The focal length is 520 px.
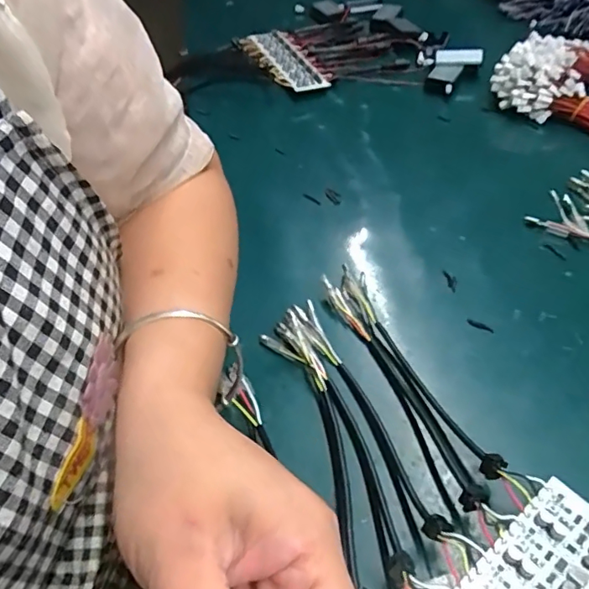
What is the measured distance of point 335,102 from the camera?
55.7 cm

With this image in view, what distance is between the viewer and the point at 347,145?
0.502 meters

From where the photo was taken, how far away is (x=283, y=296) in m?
0.370

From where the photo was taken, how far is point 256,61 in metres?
0.611

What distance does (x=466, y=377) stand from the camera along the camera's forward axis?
0.322 m

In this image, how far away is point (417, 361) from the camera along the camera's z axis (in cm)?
32.9

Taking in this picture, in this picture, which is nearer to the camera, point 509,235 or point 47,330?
point 47,330

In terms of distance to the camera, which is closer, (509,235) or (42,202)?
(42,202)

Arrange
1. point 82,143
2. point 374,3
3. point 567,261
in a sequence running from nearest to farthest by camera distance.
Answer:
point 82,143 < point 567,261 < point 374,3

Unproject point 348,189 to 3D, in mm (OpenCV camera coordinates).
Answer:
(47, -92, 454)

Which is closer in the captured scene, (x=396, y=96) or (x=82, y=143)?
(x=82, y=143)

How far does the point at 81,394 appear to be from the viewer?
8.35 inches

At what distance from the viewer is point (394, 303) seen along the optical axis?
1.198 feet

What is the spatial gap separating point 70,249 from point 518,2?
2.197 feet

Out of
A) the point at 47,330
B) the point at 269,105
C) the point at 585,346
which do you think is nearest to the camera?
the point at 47,330

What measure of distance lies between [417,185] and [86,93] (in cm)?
29.5

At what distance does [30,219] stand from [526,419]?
274 millimetres

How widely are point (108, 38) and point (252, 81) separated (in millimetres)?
355

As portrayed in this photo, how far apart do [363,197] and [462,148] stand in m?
0.126

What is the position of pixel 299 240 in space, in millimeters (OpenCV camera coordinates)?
(4, -43, 410)

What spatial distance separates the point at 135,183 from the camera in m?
0.290

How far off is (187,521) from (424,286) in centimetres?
26.0

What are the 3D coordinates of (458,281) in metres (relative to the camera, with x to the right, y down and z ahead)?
(0.118, -0.009, 0.375)
